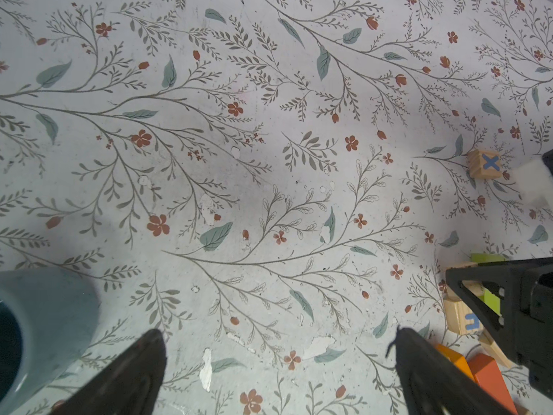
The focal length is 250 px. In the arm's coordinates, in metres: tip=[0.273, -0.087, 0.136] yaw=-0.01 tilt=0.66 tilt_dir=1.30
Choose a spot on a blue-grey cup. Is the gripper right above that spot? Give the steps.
Blue-grey cup: pixel (26, 313)
Spot straight below the gripper: (252, 289)
Error right in the image ≈ -0.126 m
Error up in the image ≈ 0.003 m
Image right, in the arm's axes = (cos(yaw), sin(yaw)) = (cos(-0.01), sin(-0.01)) = (1.000, -0.010)
Image up, in the arm's axes = (-sin(yaw), cos(yaw)) = (0.010, 1.000)
Move = error right × image right + error up × image up = -0.126 × (1.000, -0.010) + 0.003 × (0.010, 1.000) = (-0.126, 0.004) m
Goal = tip + move = (0.273, -0.087) + (-0.126, 0.004) = (0.147, -0.083) m
Distance to move = √((-0.126)² + 0.004²) = 0.126 m
Lined up (within 0.02 m)? 0.126 ≥ 0.02, so no
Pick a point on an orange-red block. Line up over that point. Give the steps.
Orange-red block: pixel (483, 366)
Spot straight below the gripper: (252, 289)
Error right in the image ≈ 0.231 m
Error up in the image ≈ -0.077 m
Image right, in the arm's axes = (cos(yaw), sin(yaw)) = (cos(-0.01), sin(-0.01)) = (1.000, -0.010)
Image up, in the arm's axes = (-sin(yaw), cos(yaw)) = (0.010, 1.000)
Move = error right × image right + error up × image up = 0.231 × (1.000, -0.010) + (-0.077) × (0.010, 1.000) = (0.230, -0.079) m
Goal = tip + move = (0.273, -0.087) + (0.230, -0.079) = (0.503, -0.166) m
Distance to move = √(0.230² + (-0.079)²) = 0.243 m
Lined up already (within 0.02 m)? 0.243 ≥ 0.02, so no
